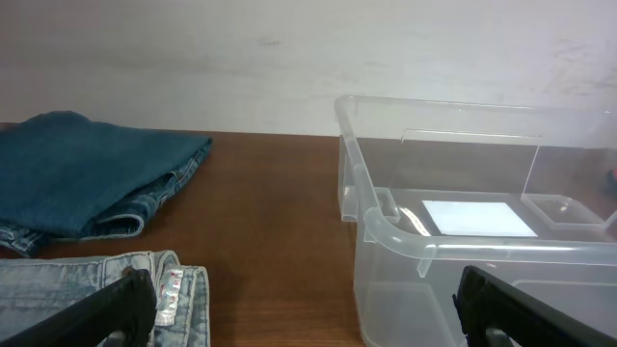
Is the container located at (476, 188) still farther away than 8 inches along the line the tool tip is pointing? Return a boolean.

True

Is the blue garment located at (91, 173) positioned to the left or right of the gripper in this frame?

Pretty sure it's left.

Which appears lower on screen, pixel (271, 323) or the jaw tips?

In the picture, pixel (271, 323) appears lower than the jaw tips.

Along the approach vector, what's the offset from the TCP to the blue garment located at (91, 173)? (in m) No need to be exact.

Approx. 0.26 metres.

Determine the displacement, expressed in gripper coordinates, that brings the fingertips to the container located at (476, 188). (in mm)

In the end effector's own frame, reaching the container located at (476, 188) takes a move of 244 millimetres to the right, 147 millimetres down and 330 millimetres forward.

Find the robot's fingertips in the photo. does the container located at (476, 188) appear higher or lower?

The container located at (476, 188) is higher in the photo.

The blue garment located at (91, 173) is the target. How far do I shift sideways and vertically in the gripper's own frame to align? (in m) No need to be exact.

You'd move 0.26 metres to the left and 0.09 metres down.

